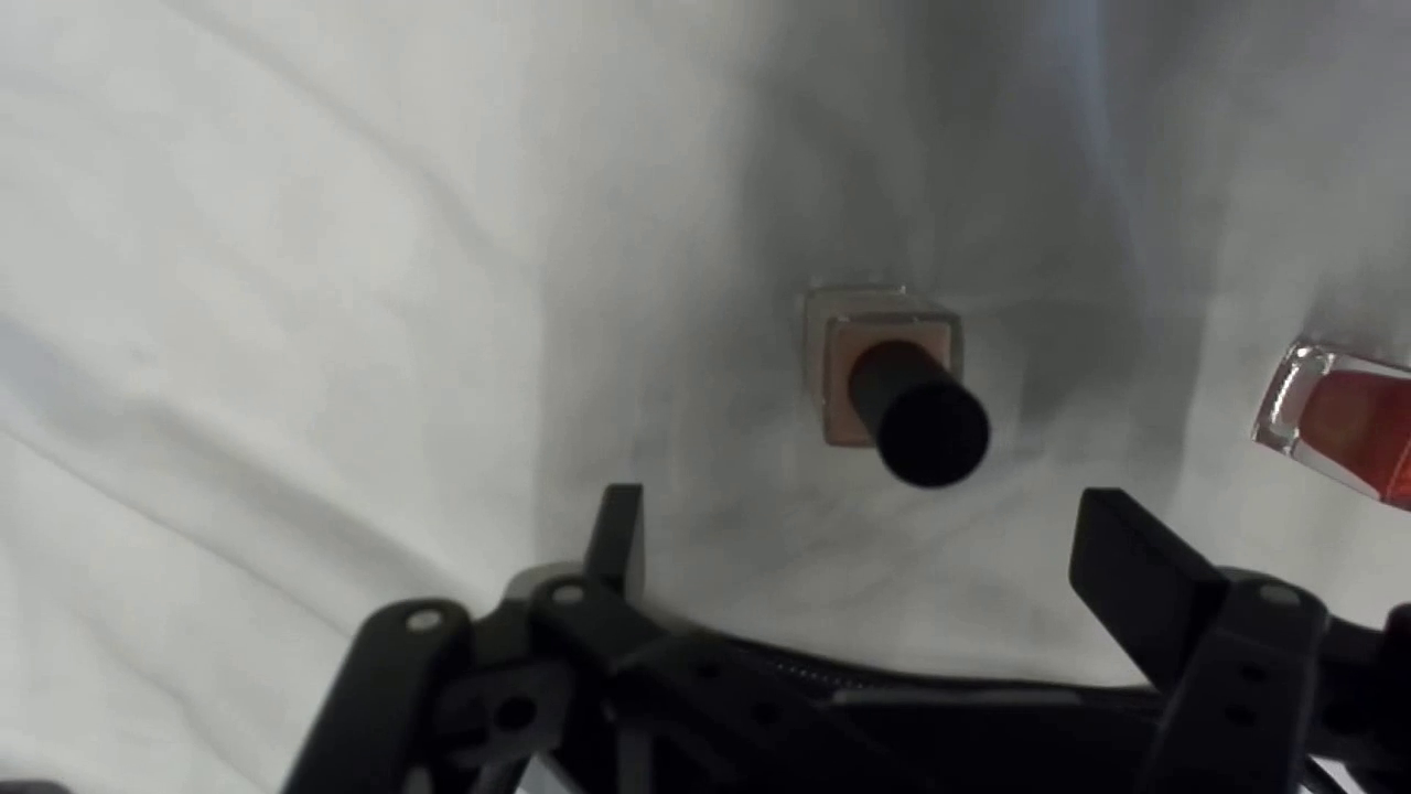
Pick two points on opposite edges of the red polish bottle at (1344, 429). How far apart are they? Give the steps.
True span ≈ 2.8 cm
Endpoints: (1329, 477), (1367, 358)
Apparent span = √((1367 − 1329)² + (477 − 358)²) = 125 px
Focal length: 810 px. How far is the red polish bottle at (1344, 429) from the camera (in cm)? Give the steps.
Depth = focal length × true span ÷ apparent span = 810 × 2.8 ÷ 125 = 18.1 cm
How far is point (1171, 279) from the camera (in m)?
0.189
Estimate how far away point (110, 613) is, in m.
0.221
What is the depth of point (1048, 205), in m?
0.186
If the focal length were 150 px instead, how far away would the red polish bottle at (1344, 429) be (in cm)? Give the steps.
Depth = focal length × true span ÷ apparent span = 150 × 2.8 ÷ 125 = 3.4 cm
